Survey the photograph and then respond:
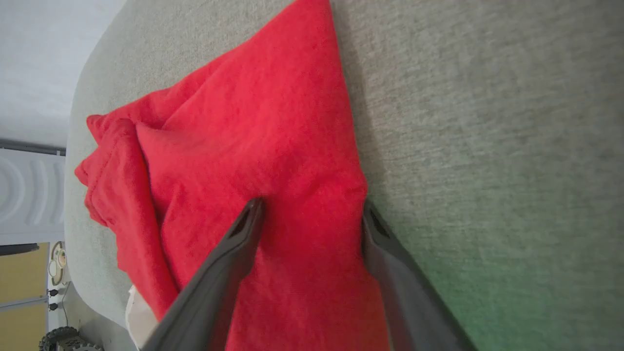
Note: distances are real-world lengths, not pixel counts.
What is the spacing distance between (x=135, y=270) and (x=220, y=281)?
0.350 ft

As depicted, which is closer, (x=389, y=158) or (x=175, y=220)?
(x=389, y=158)

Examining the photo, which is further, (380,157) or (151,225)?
(151,225)

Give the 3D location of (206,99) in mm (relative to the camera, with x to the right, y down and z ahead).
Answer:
(-59, -43, 135)

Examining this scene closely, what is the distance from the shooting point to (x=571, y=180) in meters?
0.067

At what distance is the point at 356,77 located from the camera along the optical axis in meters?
0.103

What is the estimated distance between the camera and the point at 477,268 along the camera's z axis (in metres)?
0.080

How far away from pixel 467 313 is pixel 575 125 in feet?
0.224

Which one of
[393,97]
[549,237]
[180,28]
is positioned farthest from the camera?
[180,28]

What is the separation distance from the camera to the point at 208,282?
0.218 feet

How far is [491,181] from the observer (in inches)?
3.04

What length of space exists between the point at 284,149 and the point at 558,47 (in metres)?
0.094

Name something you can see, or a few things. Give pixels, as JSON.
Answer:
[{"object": "red cloth", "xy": [253, 121]}, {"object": "wheel", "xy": [50, 339]}]

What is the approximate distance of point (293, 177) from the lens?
0.333 ft

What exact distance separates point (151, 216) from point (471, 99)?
0.538 ft

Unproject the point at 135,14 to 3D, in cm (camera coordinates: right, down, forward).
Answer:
(-19.1, -17.5, 25.2)

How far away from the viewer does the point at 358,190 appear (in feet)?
0.309

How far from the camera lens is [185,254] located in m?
0.127
